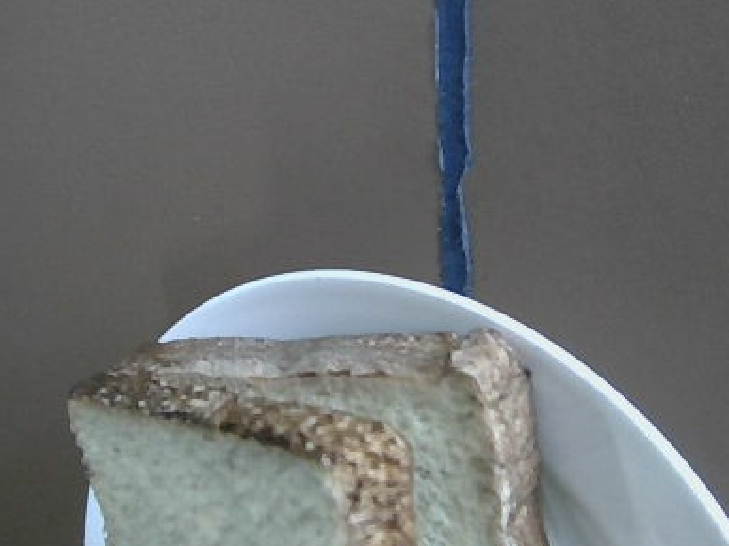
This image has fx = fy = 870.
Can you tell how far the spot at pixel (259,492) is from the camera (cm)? Roughly 15.2 cm.
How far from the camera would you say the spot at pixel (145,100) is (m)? Estimated at 0.284 m.
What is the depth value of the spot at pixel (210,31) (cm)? Roughly 26.7 cm from the viewpoint.
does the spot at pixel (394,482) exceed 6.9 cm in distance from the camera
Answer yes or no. yes
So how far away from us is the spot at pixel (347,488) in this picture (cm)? Looks like 14.7 cm.
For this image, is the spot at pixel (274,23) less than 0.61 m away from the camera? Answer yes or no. yes
